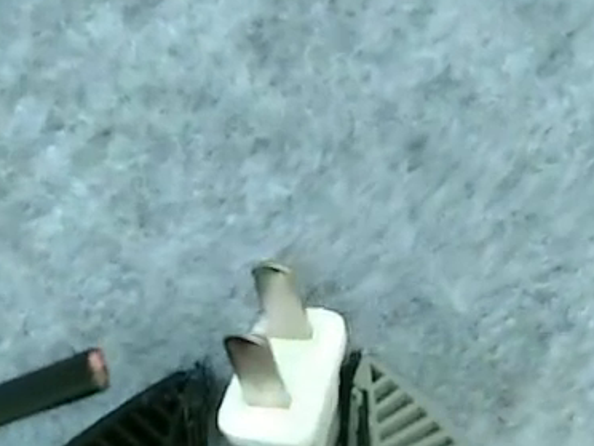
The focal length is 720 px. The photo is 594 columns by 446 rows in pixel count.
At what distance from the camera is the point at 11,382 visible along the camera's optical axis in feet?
0.29

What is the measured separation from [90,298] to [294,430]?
0.04 meters

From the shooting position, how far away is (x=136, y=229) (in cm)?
9.8

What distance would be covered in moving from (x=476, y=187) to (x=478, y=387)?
42 mm

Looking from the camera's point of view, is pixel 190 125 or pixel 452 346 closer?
pixel 190 125

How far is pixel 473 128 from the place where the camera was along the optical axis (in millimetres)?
108

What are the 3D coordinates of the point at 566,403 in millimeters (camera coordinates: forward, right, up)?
(144, 53, -36)

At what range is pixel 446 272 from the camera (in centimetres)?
11.9

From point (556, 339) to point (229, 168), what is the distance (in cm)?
7.3

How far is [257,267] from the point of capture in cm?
10.6

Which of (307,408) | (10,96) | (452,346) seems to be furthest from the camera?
(452,346)

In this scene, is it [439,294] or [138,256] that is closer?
[138,256]

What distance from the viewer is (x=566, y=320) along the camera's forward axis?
133mm

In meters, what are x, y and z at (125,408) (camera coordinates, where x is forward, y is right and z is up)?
(0.105, -0.026, -0.028)

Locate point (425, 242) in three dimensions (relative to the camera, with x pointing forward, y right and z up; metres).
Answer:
(0.115, 0.020, -0.003)

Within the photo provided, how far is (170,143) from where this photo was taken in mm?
94

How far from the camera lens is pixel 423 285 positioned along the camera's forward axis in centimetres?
11.9

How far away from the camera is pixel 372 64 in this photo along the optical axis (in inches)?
3.87

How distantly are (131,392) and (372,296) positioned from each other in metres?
0.04

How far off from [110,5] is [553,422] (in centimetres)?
11.5

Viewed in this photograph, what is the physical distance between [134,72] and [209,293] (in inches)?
1.35

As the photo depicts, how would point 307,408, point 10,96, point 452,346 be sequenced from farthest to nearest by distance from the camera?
point 452,346 → point 307,408 → point 10,96

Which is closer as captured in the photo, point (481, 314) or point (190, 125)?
point (190, 125)
